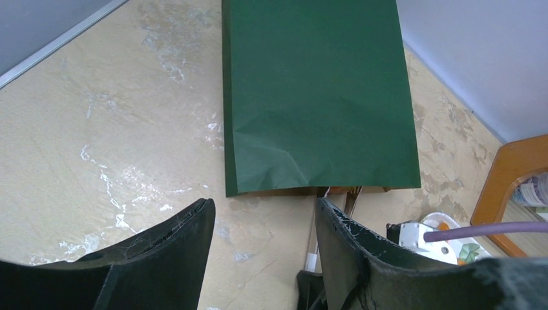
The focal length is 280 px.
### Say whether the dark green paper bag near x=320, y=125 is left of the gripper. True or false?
false

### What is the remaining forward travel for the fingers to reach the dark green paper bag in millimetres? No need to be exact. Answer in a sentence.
The dark green paper bag lies ahead of the gripper tips, along the gripper axis, by 152 mm.

